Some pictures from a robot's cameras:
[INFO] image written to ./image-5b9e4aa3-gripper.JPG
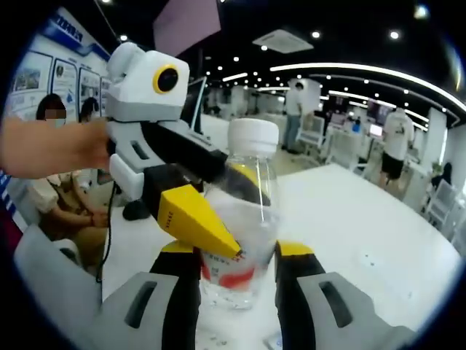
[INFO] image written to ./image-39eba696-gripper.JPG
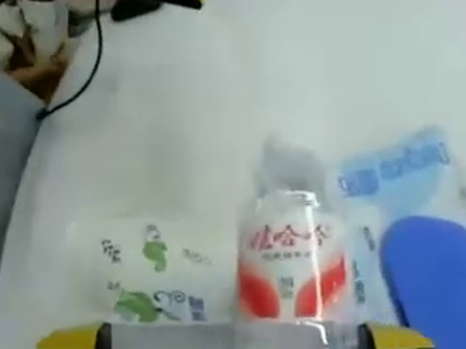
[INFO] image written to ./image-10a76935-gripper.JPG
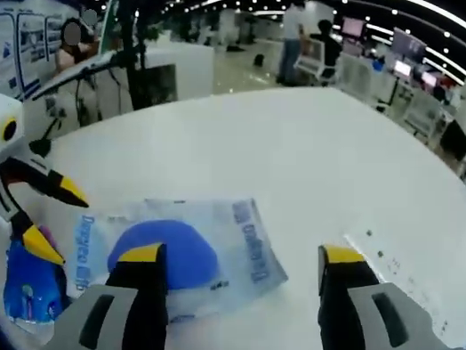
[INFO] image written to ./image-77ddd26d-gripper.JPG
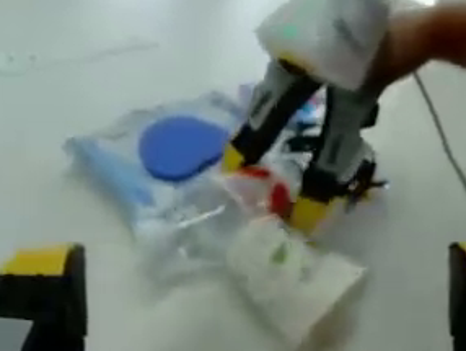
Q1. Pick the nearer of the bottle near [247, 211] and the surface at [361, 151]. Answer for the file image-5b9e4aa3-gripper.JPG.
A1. the bottle near [247, 211]

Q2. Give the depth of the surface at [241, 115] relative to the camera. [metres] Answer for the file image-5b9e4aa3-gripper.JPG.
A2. around 5.24 meters

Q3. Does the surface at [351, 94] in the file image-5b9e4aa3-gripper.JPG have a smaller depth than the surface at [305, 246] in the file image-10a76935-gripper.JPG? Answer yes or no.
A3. no

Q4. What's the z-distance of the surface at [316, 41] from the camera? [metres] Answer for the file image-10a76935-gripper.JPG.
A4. around 1.88 meters

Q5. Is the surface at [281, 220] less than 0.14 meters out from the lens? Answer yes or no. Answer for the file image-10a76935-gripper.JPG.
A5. no

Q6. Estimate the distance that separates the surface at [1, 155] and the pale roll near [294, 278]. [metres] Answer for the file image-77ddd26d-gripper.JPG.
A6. around 0.27 meters

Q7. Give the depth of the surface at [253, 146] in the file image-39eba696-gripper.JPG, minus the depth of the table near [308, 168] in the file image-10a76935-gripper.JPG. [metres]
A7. -0.05 meters

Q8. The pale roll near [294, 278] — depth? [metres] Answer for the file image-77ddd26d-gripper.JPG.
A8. around 0.22 meters

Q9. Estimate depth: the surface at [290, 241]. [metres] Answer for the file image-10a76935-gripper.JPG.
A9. around 0.19 meters

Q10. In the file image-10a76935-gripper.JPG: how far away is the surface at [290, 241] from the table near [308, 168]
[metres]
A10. around 0.13 meters

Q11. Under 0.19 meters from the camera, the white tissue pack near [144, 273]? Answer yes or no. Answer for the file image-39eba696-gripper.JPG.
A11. yes

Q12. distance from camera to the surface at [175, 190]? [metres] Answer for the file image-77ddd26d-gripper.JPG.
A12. around 0.30 meters

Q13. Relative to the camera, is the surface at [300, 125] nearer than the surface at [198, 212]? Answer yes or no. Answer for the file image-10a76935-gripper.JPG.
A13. no

